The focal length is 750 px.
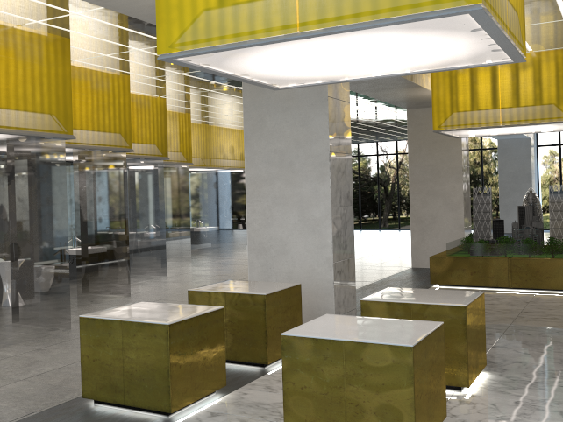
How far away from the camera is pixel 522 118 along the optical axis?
2101 cm

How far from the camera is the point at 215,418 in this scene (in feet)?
29.7

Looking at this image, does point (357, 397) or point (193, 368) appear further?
point (193, 368)

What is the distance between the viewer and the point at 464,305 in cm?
1070

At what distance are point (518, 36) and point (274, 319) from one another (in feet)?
16.6

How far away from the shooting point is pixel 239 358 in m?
11.8

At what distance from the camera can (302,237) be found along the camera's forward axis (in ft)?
48.0

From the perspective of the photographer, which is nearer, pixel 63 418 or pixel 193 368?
pixel 63 418

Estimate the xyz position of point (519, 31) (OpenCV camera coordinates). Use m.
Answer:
(2.54, -2.03, 9.61)

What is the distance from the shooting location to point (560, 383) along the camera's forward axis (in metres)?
11.6

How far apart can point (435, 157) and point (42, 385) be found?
1971cm

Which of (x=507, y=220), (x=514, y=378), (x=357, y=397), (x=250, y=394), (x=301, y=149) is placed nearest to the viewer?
(x=357, y=397)

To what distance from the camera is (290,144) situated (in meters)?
14.6

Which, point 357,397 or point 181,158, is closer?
point 357,397

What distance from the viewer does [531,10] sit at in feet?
52.0

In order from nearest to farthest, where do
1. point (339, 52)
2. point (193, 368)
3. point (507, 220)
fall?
point (339, 52)
point (193, 368)
point (507, 220)

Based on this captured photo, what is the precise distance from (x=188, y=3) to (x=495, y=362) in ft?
25.4

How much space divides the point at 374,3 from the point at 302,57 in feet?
5.32

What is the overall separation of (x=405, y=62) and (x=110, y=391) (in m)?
5.32

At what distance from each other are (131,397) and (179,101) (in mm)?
17882

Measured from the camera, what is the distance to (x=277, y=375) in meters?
11.4

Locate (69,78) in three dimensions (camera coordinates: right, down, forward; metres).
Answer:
(-4.09, -2.67, 14.53)

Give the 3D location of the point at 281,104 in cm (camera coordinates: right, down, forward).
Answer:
(-1, -200, 1468)
